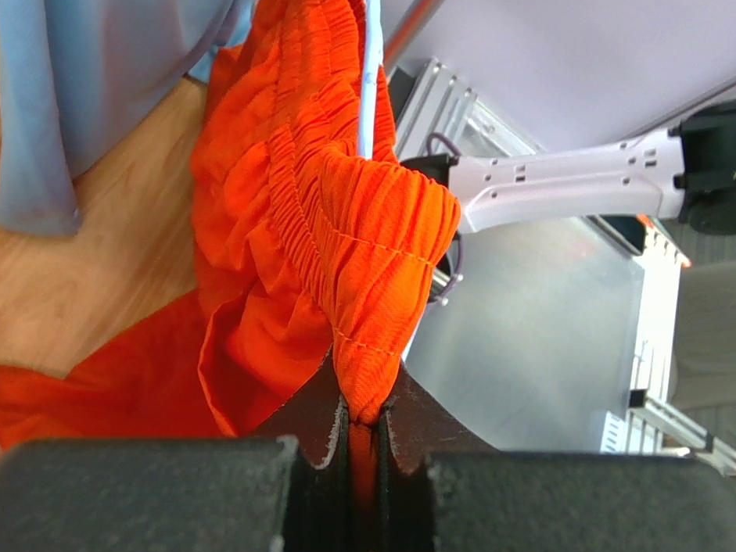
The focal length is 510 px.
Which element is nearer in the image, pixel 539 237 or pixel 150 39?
pixel 150 39

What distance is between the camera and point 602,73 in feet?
2.206

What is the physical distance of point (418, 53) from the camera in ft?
2.475

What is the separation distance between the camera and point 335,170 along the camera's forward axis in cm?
10.7

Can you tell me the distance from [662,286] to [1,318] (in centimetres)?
93.4

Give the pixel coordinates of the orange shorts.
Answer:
(307, 227)

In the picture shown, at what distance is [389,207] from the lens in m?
0.100

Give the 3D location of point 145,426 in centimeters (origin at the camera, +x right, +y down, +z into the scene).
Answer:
(-19.3, 13.1, 43.8)

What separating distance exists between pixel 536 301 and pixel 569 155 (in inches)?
12.69

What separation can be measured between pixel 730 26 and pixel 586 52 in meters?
0.155

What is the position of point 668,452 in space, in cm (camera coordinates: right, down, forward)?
(44.9, 26.3, 75.0)

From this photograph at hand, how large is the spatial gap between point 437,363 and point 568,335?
244 mm

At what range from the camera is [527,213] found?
0.461 metres

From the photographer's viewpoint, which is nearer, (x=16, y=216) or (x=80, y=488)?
(x=80, y=488)

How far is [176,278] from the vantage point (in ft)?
1.624

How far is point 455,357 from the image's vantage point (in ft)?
2.068

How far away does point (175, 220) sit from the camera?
509 mm

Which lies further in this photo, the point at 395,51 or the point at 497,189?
the point at 395,51
